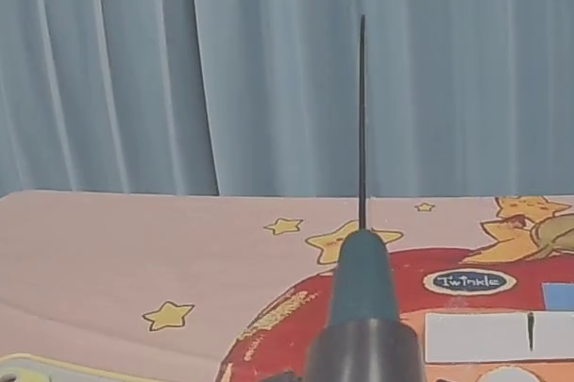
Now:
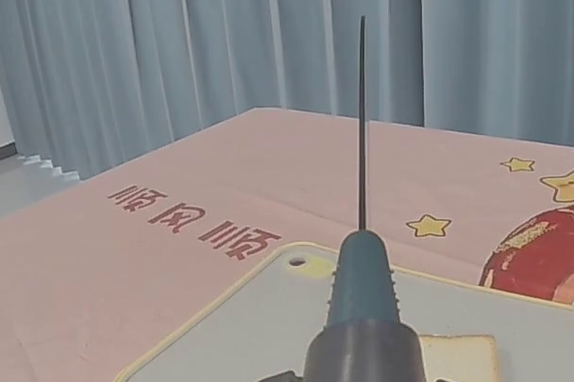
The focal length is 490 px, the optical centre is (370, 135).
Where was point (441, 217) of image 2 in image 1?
[184, 302]
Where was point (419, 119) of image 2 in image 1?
[208, 181]
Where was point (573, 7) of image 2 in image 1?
[358, 50]
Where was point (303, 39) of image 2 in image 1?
[85, 108]
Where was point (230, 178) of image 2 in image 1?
out of view
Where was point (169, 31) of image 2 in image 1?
out of view
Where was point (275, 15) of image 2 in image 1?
[54, 85]
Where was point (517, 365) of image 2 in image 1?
out of view
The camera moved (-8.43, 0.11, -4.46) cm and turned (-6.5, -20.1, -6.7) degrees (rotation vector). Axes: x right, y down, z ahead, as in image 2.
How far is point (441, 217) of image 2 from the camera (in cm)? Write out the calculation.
In image 1: (184, 302)
Lens distortion: too large to triangulate
Depth: about 42.3 cm
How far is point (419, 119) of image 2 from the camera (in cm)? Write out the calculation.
In image 1: (208, 181)
Lens distortion: small
Without the rotation = (208, 181) rotated by (6.5, 20.1, 6.7) degrees = (385, 116)
Disparity in x = 385 - 419 = -34 px
Pixels from centre = 385 - 370 = 15 px
Depth = (focal length * move right - pixels from centre * move ahead) / disparity = (490 * (-8.43) - 15 * (-4.46)) / (-34) = (-4130.7 - (-66.9)) / (-34) = -4063.8 / (-34) = 119.5 cm
